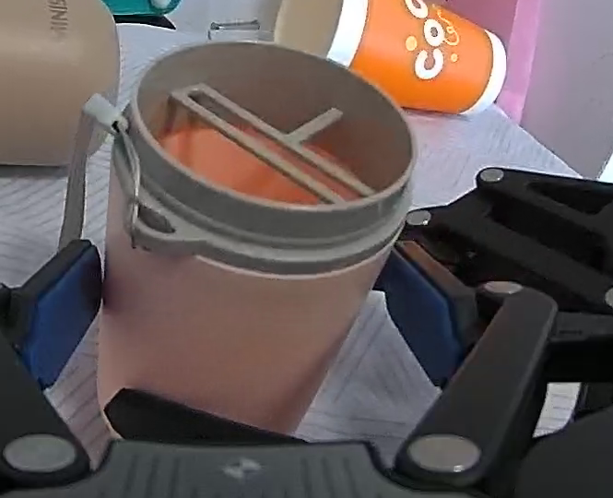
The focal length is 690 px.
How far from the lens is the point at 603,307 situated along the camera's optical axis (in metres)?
0.141

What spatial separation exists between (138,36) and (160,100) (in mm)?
279

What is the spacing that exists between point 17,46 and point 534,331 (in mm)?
202

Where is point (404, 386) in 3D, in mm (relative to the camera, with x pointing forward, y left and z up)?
(241, -35, -50)

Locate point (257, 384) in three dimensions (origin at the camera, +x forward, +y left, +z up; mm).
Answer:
(139, 9, -28)

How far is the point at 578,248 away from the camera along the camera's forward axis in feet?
0.537

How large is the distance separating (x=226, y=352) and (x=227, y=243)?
27mm

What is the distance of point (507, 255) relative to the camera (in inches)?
6.40

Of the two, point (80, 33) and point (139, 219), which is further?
point (80, 33)

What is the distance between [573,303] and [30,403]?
117mm

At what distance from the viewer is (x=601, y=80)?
0.824 meters

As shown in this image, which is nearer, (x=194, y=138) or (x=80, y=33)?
(x=194, y=138)

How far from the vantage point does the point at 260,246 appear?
0.115 m

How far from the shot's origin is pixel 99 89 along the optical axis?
243mm

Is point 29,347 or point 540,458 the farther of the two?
point 29,347

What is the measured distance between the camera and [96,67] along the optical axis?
0.787 feet

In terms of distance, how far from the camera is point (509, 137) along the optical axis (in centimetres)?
44.4
